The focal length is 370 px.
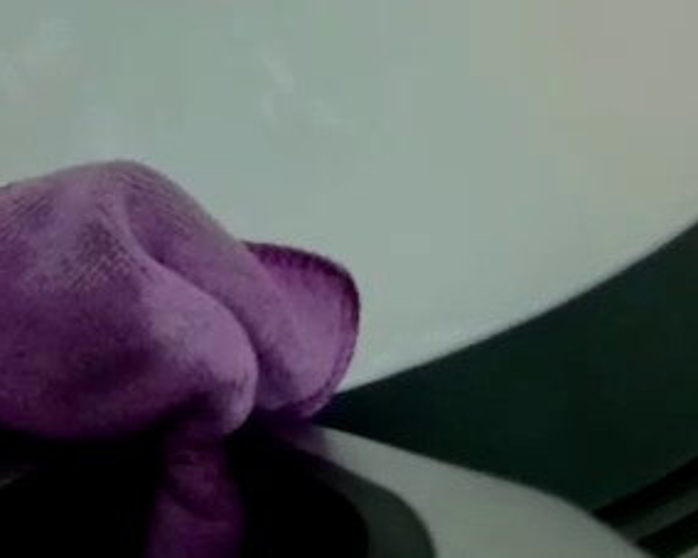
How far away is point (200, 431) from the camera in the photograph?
85 mm

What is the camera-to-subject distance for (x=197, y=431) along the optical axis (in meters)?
0.084

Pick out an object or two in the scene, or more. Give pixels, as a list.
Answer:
- bunched purple cloth (106,320)

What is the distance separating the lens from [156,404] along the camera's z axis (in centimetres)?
7.8

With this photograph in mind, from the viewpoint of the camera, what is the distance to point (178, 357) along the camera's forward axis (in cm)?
7.7
